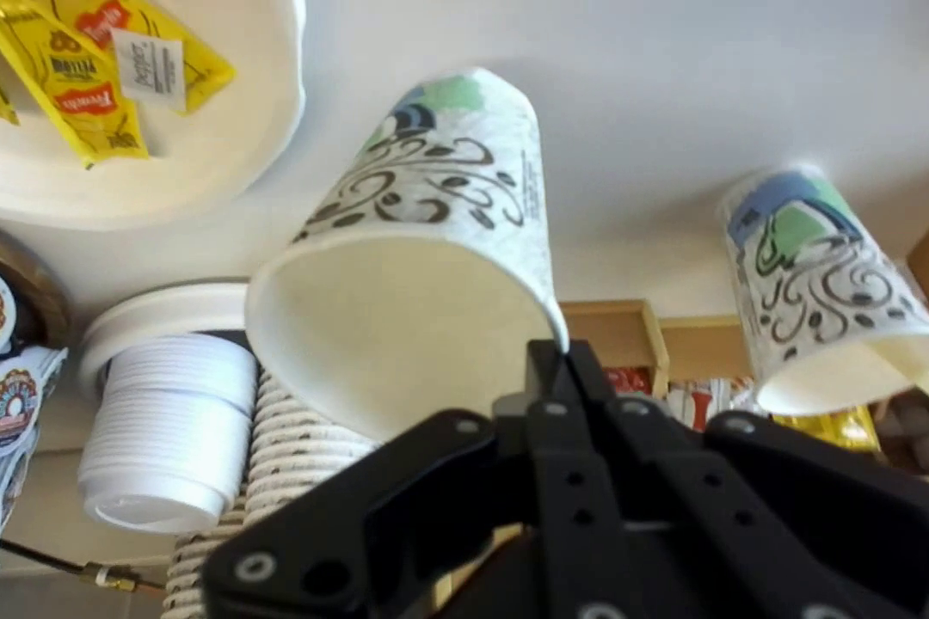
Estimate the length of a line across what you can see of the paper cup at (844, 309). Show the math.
True size ~ 12.5 cm
Edges: (816, 169), (864, 404)
Size in the image = sqrt((864 - 816)**2 + (404 - 169)**2) = 240 px
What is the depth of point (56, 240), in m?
0.34
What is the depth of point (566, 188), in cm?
34.2
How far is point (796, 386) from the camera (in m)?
0.31
